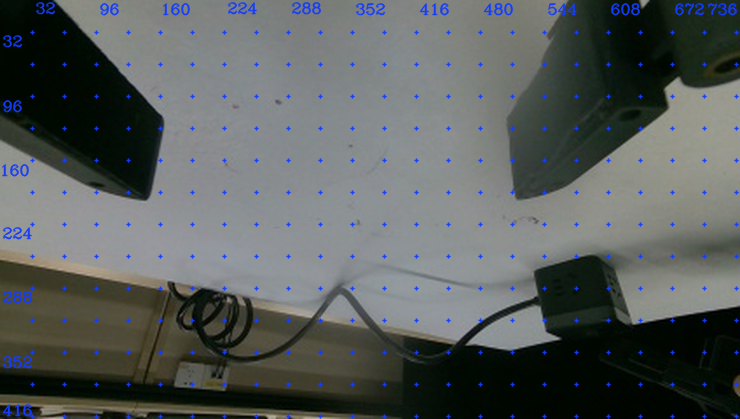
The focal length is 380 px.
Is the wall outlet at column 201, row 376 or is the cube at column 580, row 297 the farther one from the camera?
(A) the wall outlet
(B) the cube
A

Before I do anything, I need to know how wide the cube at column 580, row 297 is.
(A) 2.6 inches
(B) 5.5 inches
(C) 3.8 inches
A

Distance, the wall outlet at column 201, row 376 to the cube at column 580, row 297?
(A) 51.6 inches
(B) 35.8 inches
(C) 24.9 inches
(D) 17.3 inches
A

